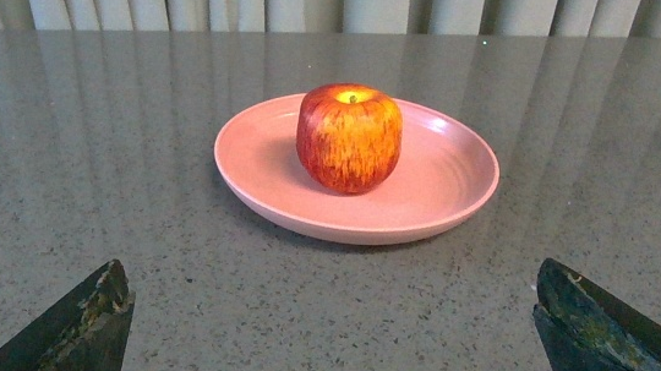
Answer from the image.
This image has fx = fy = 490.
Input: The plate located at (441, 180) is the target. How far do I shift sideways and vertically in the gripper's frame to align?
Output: Right: 10.6 cm, then down: 11.5 cm
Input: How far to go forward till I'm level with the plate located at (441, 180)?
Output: 21.8 cm
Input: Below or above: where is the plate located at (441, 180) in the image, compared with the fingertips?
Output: Above
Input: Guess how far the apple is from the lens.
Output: 29.7 cm
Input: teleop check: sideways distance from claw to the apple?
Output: Right: 3.4 cm
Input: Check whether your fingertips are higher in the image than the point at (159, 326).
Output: Yes
